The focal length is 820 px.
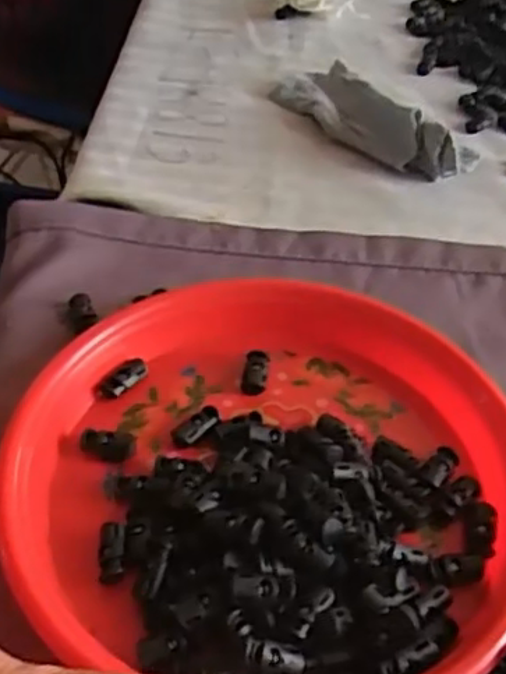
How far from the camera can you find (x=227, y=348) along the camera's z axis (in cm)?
48.4

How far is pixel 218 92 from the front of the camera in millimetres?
703

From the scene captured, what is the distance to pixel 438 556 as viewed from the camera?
1.281 ft

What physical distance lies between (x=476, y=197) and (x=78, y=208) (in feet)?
0.97

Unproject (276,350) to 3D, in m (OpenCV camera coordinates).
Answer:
(0.014, 0.008, 0.484)

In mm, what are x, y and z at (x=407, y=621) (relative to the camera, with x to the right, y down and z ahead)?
(66, 120, 347)

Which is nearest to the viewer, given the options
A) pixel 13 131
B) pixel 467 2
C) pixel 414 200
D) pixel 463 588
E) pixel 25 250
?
pixel 463 588

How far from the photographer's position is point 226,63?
757 millimetres

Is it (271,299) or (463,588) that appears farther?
(271,299)

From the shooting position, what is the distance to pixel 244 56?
76.8cm

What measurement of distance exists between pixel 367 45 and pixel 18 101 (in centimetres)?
53.9

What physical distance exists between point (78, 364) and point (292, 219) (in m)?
0.20

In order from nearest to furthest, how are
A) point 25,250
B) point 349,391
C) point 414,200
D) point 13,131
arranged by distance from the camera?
point 349,391 → point 25,250 → point 414,200 → point 13,131

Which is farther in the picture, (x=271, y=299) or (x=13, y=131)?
(x=13, y=131)

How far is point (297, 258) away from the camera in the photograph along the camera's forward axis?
1.806ft

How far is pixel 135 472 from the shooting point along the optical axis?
0.42 m

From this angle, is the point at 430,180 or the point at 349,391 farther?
the point at 430,180

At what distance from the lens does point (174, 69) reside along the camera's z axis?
0.73 metres

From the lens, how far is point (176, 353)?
47.8 cm

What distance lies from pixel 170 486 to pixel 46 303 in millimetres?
172

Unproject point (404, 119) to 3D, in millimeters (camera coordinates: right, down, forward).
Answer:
(117, -168, 626)

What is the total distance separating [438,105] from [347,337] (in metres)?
0.33

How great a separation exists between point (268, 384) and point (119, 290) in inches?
4.61
